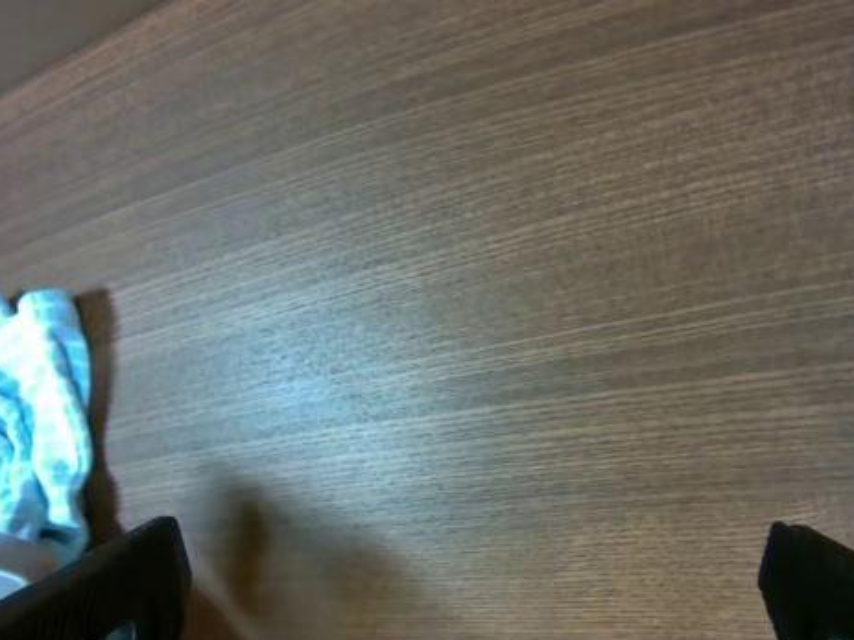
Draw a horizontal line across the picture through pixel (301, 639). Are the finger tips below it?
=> no
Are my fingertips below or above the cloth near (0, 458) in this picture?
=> below
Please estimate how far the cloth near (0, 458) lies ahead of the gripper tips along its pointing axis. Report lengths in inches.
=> about 7.2 in
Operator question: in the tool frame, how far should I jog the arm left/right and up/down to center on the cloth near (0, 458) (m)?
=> 0.260 m left; 0.121 m down
